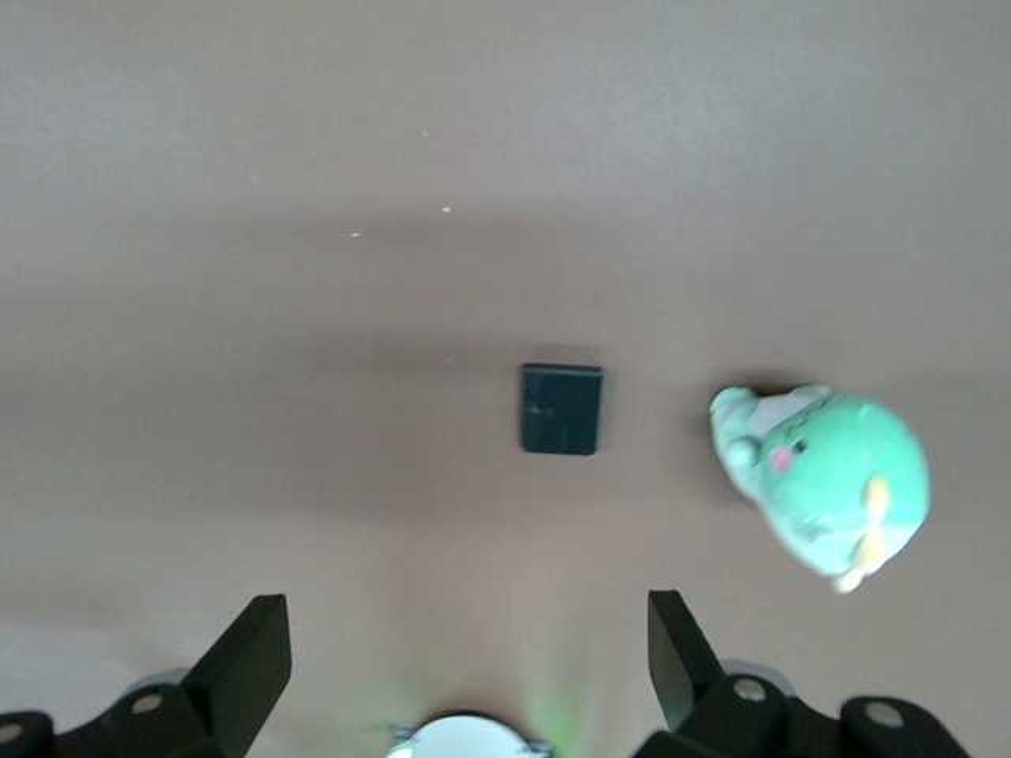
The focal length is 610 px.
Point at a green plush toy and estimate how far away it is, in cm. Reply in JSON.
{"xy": [826, 461], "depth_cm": 38.7}
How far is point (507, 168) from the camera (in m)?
0.500
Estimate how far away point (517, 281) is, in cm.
53.1
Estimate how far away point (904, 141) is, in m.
0.465
